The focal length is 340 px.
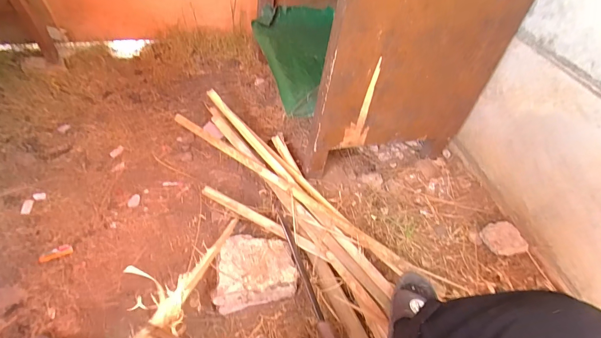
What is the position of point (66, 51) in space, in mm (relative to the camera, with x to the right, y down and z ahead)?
(-1057, -530, 1520)

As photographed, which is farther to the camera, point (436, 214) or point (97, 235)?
point (436, 214)

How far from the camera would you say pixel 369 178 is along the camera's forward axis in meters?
1.141

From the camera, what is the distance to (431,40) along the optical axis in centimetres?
84.5

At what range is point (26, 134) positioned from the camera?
1.158 m

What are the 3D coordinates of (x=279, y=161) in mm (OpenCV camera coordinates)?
(-65, -25, 1068)

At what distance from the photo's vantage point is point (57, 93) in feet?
4.286

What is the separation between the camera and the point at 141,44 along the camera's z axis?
1711mm

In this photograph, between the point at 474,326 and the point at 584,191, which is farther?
the point at 584,191

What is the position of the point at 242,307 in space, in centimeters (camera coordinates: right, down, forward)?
(-13.9, 33.0, 80.3)

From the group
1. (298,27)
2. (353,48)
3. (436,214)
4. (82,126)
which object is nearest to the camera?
(353,48)

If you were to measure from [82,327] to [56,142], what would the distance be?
2.215 ft

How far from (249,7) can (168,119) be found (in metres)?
0.775

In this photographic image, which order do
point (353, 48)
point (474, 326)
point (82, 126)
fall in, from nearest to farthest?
point (474, 326), point (353, 48), point (82, 126)

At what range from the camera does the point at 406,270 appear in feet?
2.728

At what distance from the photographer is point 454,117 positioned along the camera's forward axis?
1154 millimetres

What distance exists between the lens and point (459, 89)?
3.432ft

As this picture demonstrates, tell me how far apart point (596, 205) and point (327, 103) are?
697 mm

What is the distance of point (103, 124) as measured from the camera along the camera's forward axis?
49.21 inches

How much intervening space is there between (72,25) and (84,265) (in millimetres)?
1174

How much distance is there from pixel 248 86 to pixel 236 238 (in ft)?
2.667

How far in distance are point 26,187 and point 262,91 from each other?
2.891ft

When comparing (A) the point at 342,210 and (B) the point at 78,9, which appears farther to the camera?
(B) the point at 78,9
